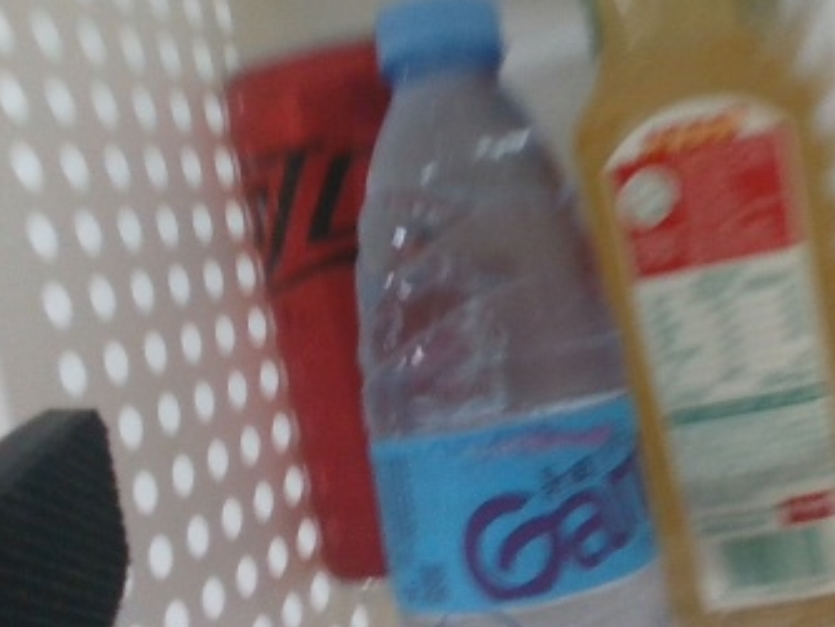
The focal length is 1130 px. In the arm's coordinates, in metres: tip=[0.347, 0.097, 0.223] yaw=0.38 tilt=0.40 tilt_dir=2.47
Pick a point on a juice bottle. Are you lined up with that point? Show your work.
Juice bottle: at (725, 334)
Spot straight below the gripper: (662, 315)
Error right in the image ≈ 0.014 m
Error up in the image ≈ -0.005 m
Image right, in the arm's axes = (cos(yaw), sin(yaw)) = (cos(0.38), sin(0.38)) = (0.929, 0.371)
Image up, in the arm's axes = (-sin(yaw), cos(yaw)) = (-0.371, 0.929)
Move = error right · image right + error up · image up = 0.014 · (0.929, 0.371) + (-0.005) · (-0.371, 0.929) = (0.015, 0.001) m
New position = tip + move = (0.347, 0.097) + (0.015, 0.001) = (0.362, 0.098) m
Distance to move = √(0.015² + 0.001²) = 0.015 m
Lined up (within 0.02 m)? 0.015 < 0.02, so yes
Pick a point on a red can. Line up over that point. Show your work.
Red can: at (302, 221)
Spot straight below the gripper: (662, 315)
Error right in the image ≈ -0.100 m
Error up in the image ≈ 0.022 m
Image right, in the arm's axes = (cos(yaw), sin(yaw)) = (cos(0.38), sin(0.38)) = (0.929, 0.371)
Image up, in the arm's axes = (-sin(yaw), cos(yaw)) = (-0.371, 0.929)
Move = error right · image right + error up · image up = -0.100 · (0.929, 0.371) + 0.022 · (-0.371, 0.929) = (-0.101, -0.017) m
New position = tip + move = (0.347, 0.097) + (-0.101, -0.017) = (0.246, 0.080) m
Distance to move = √((-0.101)² + (-0.017)²) = 0.102 m
Lined up already (within 0.02 m)? 0.102 ≥ 0.02, so no
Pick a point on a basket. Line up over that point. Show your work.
Basket: at (11, 71)
Spot straight below the gripper: (662, 315)
Error right in the image ≈ -0.137 m
Error up in the image ≈ 0.058 m
Image right, in the arm's axes = (cos(yaw), sin(yaw)) = (cos(0.38), sin(0.38)) = (0.929, 0.371)
Image up, in the arm's axes = (-sin(yaw), cos(yaw)) = (-0.371, 0.929)
Move = error right · image right + error up · image up = -0.137 · (0.929, 0.371) + 0.058 · (-0.371, 0.929) = (-0.149, 0.003) m
New position = tip + move = (0.347, 0.097) + (-0.149, 0.003) = (0.198, 0.100) m
Distance to move = √((-0.149)² + 0.003²) = 0.149 m
Lined up already (within 0.02 m)? 0.149 ≥ 0.02, so no
